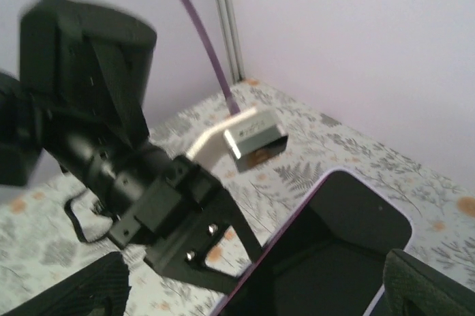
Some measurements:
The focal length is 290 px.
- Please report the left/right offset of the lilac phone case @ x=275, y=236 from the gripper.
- right 1 centimeter
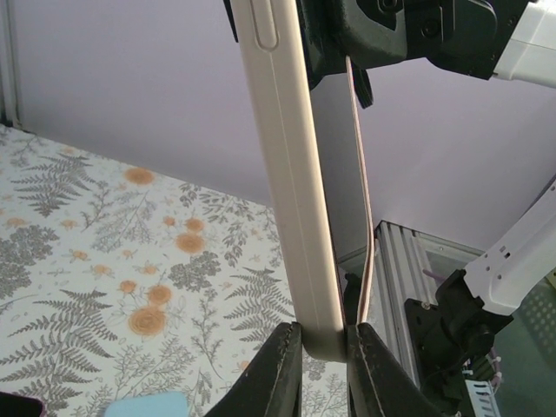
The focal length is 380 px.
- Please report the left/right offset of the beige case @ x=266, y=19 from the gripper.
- left 1 centimeter
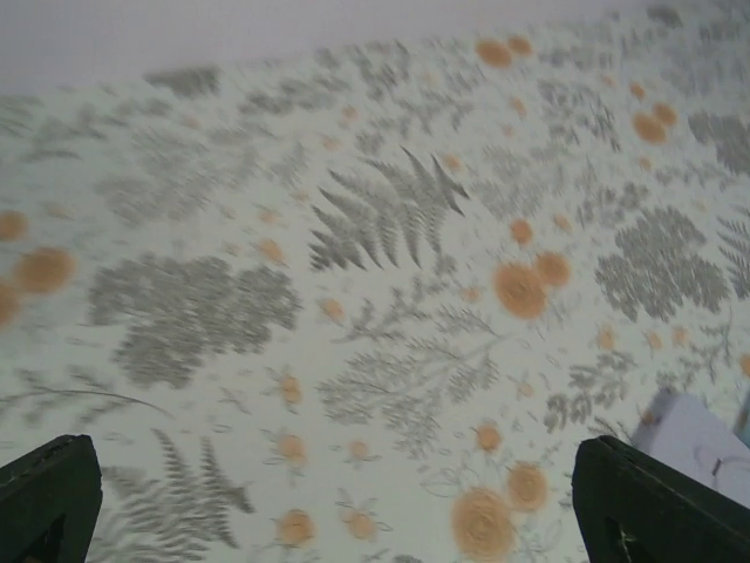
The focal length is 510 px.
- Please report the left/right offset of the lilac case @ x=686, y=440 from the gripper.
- right 26 centimeters
